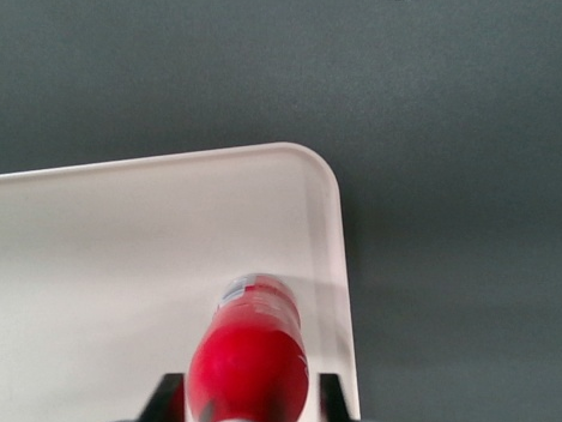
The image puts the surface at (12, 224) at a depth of 28.3 cm.
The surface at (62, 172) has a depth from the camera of 28.2 cm.
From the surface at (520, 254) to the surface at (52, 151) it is 30.2 cm.
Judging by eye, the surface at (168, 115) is 28.5 cm from the camera.
